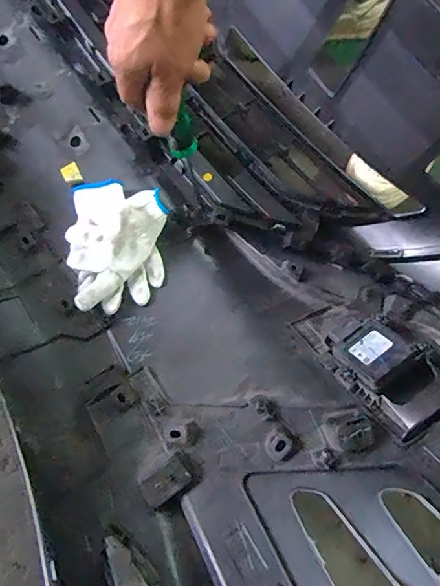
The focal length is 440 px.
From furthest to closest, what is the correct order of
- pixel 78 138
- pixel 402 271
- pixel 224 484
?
pixel 78 138
pixel 402 271
pixel 224 484

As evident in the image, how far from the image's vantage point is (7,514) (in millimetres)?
586

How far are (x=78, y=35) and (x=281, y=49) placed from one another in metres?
0.337

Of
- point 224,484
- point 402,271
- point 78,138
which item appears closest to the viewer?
point 224,484

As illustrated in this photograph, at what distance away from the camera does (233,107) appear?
25.39 inches

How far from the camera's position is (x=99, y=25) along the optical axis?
69.3 cm

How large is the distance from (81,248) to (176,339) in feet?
0.605

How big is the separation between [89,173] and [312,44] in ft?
1.179

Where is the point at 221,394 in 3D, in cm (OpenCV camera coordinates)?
(0.2, 11.5, 49.6)

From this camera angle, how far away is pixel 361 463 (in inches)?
15.45

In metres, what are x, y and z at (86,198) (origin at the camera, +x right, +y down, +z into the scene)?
(-0.192, -0.136, 0.626)

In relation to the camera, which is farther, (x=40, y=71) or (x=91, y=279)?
(x=40, y=71)

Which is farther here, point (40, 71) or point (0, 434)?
point (40, 71)

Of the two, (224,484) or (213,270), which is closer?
(224,484)

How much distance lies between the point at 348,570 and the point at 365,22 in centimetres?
81.3

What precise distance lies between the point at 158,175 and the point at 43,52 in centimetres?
29.5

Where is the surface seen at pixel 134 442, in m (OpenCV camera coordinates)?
(-0.095, 0.167, 0.485)

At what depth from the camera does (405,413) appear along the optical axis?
16.21 inches

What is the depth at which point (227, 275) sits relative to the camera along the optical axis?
1.912 ft

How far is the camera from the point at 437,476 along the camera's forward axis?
372mm

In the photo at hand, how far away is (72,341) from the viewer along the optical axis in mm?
575

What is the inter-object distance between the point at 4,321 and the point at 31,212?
0.568ft

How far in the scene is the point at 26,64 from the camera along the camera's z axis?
70.4 centimetres
